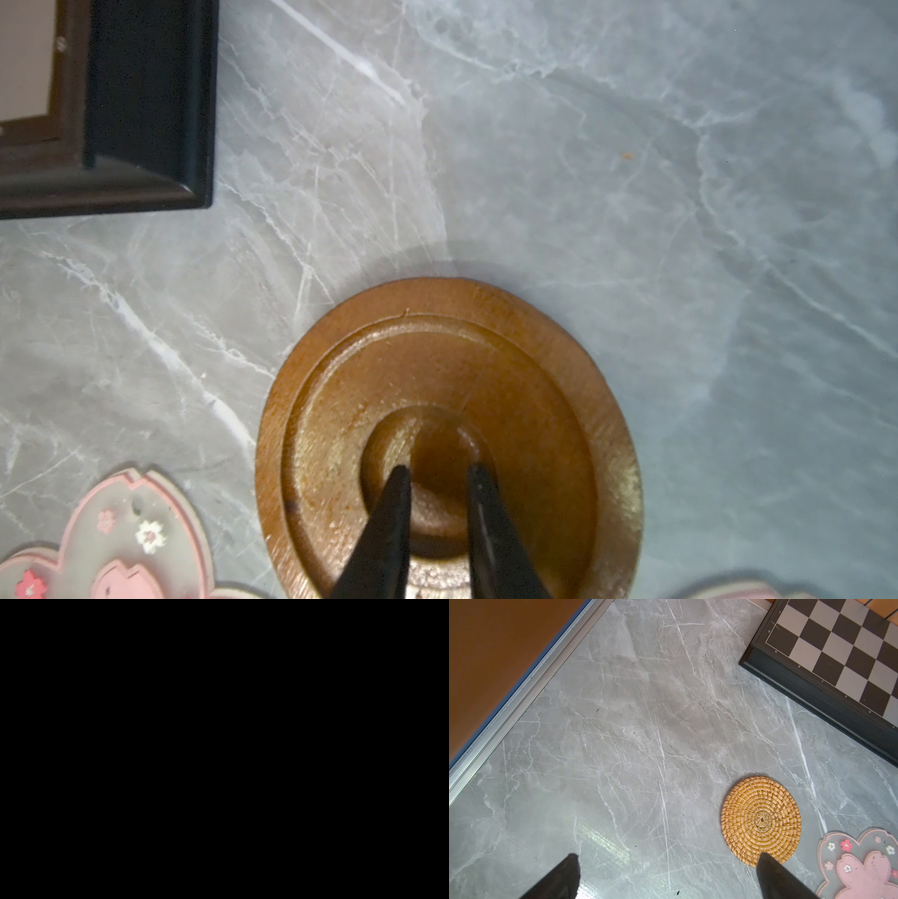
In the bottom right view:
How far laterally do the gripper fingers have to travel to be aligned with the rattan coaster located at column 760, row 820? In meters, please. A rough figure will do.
0.12 meters right
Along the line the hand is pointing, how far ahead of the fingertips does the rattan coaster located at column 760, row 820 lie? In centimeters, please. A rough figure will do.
12 centimeters
